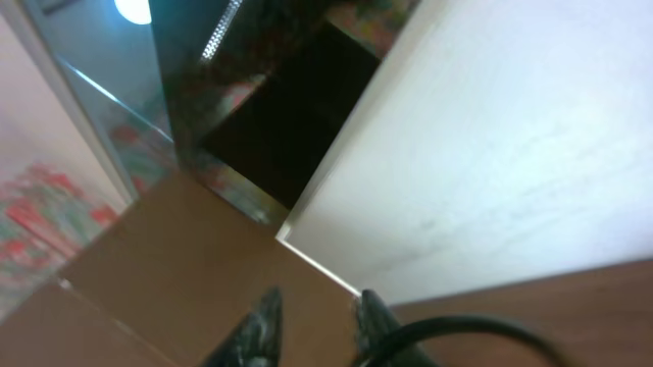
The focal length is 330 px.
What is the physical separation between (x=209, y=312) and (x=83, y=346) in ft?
0.914

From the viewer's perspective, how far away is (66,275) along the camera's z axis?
2.626 ft

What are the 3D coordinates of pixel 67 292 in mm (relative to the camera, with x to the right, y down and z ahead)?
(-614, 261, 787)

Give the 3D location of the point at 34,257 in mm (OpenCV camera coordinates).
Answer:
(-1783, 456, 2020)

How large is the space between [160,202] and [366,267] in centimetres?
60.3

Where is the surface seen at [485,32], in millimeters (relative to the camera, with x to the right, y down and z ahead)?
(151, -142, 308)

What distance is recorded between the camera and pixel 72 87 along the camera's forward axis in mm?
1193

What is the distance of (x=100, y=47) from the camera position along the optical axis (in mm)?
1278

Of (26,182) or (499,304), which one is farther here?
(26,182)

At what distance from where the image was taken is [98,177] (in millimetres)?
1887

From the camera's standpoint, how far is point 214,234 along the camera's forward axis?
0.941m

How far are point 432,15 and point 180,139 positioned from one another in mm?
905

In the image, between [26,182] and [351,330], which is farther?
[26,182]

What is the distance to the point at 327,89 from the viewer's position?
124.5cm

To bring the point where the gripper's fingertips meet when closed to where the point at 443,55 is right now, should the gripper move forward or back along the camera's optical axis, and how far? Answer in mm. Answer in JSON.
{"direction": "forward", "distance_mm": 250}

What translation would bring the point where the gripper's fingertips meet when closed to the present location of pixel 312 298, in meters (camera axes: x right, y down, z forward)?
(-0.031, 0.293, 0.849)

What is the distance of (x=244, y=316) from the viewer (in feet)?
2.864

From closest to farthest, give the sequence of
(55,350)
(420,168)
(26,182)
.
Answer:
(420,168) < (55,350) < (26,182)

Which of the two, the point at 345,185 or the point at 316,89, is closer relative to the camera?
the point at 345,185

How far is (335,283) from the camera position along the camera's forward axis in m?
0.982

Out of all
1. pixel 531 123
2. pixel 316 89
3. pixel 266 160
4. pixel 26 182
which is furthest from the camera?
pixel 26 182

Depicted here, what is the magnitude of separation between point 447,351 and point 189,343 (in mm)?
604

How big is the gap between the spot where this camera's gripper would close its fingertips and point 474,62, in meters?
0.323

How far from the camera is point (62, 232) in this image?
6.932 ft

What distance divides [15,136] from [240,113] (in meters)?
2.110

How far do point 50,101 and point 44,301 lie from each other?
86.4 cm

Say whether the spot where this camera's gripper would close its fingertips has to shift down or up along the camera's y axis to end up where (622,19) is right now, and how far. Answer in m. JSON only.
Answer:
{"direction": "up", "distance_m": 0.160}
